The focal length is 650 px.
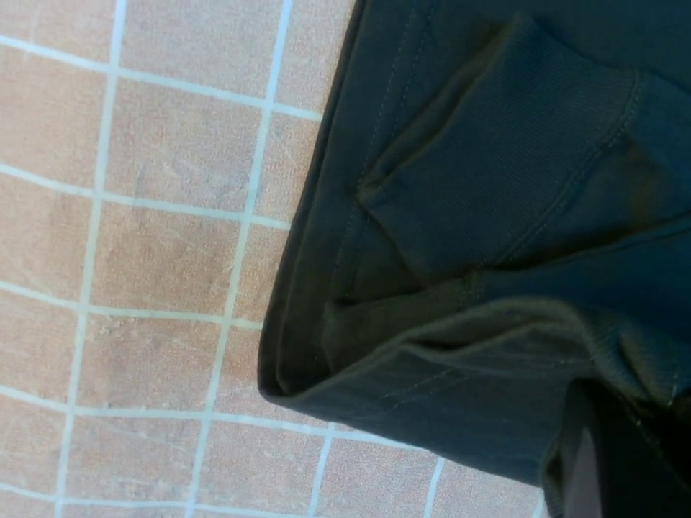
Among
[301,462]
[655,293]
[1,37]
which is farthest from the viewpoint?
[301,462]

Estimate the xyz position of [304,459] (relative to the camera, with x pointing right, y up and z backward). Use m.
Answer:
(-0.016, -0.080, -0.260)

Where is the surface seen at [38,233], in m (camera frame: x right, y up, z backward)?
(-0.103, 0.009, -0.224)

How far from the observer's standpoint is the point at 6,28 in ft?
0.671

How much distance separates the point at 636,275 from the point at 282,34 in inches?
5.79

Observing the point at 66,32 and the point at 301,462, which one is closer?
the point at 66,32

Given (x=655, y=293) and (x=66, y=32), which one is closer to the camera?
(x=66, y=32)

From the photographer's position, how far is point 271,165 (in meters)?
0.224

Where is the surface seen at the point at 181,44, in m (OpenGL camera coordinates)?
(-0.052, 0.068, -0.210)

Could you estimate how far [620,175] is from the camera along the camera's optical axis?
22.2 centimetres

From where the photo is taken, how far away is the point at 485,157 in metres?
0.223

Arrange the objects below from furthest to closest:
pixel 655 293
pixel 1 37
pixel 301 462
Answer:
pixel 301 462 > pixel 655 293 > pixel 1 37

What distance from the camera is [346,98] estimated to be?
0.715ft

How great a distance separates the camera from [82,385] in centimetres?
24.3

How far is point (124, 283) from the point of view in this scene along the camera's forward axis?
232mm

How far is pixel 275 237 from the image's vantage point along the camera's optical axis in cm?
23.1

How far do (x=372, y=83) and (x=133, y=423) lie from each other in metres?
0.153

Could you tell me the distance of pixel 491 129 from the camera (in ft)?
0.726

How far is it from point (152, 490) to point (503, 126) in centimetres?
19.2

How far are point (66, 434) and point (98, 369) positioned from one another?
0.098 ft

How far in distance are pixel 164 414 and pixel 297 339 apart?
0.058 meters

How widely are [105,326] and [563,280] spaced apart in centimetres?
16.3
